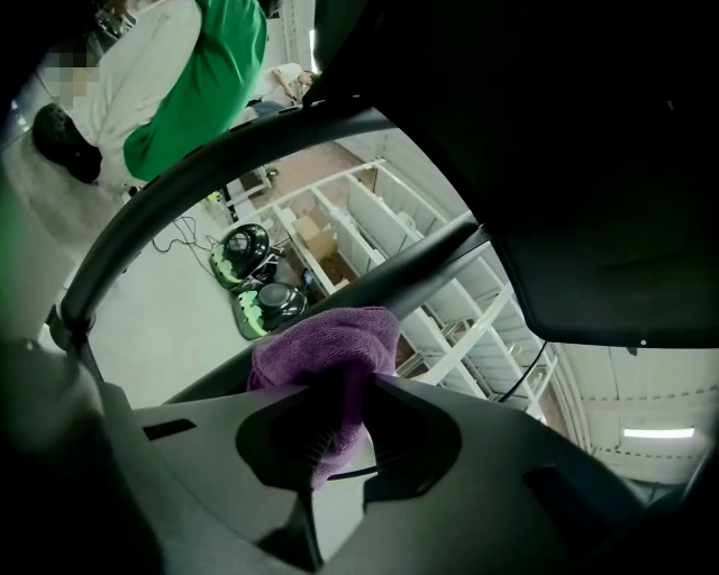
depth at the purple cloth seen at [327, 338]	9.0 cm.
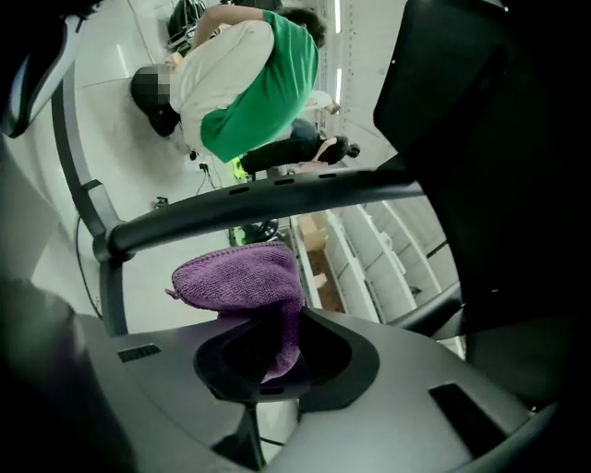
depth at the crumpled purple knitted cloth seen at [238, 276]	8.9 cm.
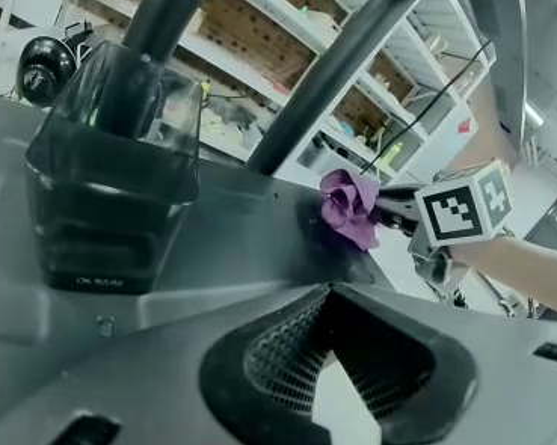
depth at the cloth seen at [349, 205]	30.9 cm.
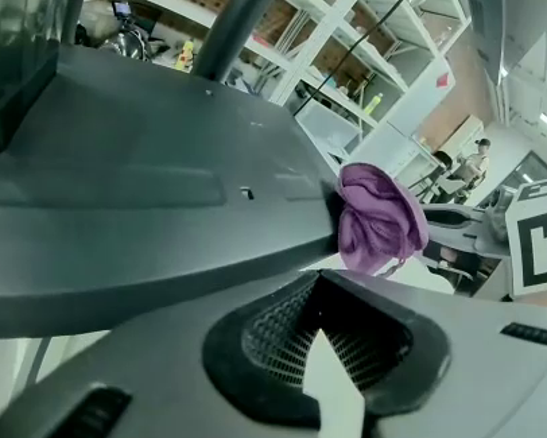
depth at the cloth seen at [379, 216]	17.1 cm.
